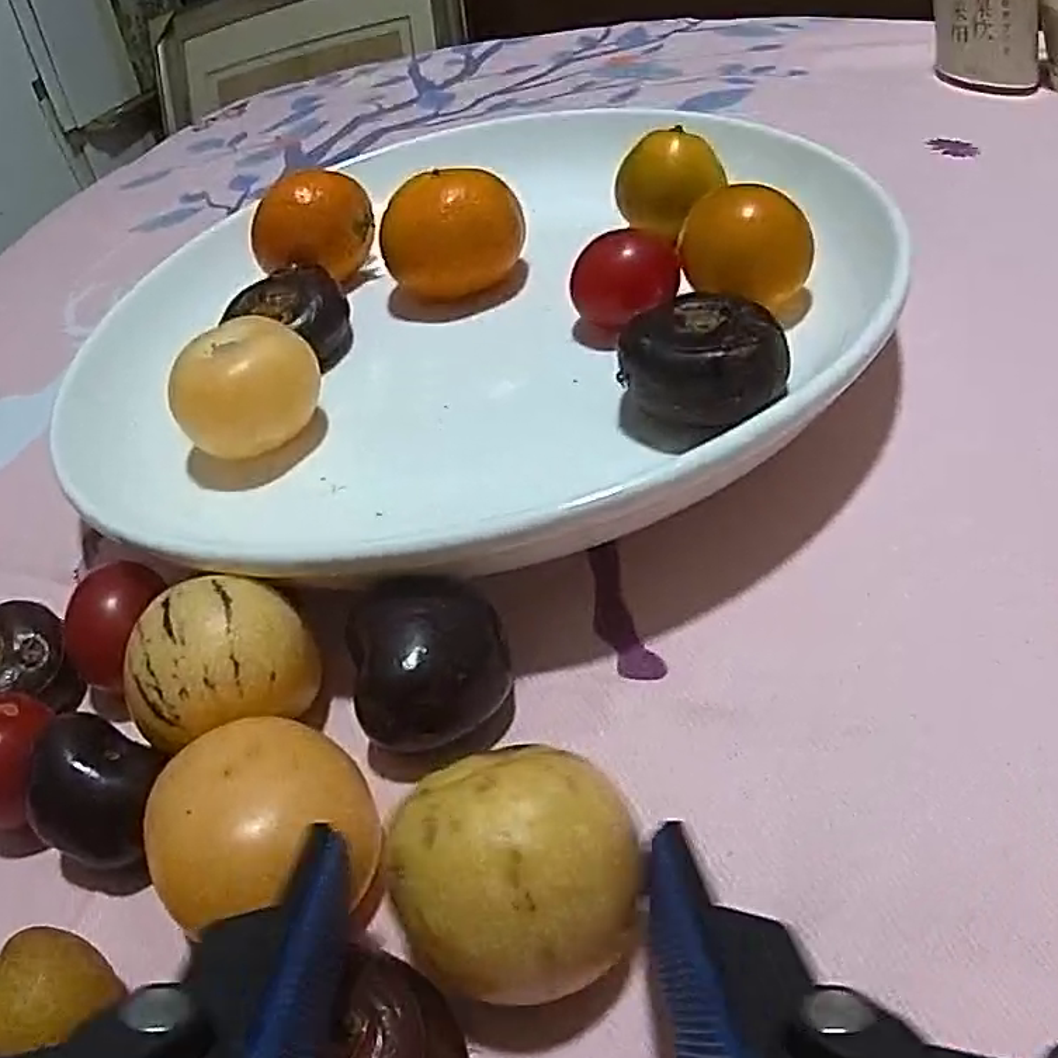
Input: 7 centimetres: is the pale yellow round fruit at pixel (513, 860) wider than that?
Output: no
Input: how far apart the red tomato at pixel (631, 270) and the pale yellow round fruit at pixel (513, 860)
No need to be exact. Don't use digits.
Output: seventeen centimetres
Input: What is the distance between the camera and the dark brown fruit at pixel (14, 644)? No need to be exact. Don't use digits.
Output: nineteen centimetres
